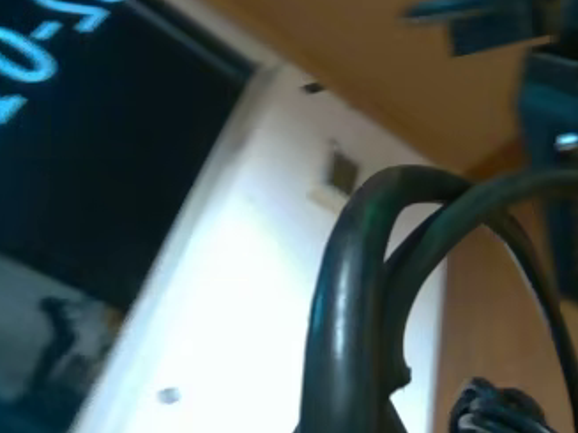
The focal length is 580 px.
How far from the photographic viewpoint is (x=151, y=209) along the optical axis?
0.733 m

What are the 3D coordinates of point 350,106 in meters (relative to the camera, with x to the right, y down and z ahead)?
(0.108, -0.188, 0.983)

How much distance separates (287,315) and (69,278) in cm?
24.2

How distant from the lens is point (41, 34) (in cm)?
77.9

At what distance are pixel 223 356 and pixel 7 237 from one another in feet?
0.828

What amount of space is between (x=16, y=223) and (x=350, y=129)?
51.3cm

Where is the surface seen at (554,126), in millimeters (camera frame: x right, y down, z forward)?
(80, -27, 164)

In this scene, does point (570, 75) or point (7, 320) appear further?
point (7, 320)

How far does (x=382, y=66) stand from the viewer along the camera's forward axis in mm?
915

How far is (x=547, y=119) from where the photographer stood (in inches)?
6.44

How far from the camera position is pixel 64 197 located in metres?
0.684

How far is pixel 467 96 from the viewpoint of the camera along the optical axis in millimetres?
909

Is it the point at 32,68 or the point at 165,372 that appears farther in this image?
the point at 32,68

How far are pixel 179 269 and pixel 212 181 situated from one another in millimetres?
158

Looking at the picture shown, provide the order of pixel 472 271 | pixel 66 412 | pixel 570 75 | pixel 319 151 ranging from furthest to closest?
pixel 319 151
pixel 472 271
pixel 66 412
pixel 570 75

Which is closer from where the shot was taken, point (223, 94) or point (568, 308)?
point (568, 308)

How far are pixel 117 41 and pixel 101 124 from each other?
0.155 metres

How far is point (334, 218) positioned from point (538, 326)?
1.032ft

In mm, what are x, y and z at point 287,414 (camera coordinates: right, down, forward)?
(0, 218, 634)

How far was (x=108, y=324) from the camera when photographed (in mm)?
633

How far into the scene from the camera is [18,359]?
1.888 ft

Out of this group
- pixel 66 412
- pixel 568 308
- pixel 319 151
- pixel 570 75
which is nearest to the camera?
pixel 570 75

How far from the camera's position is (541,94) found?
0.163 meters
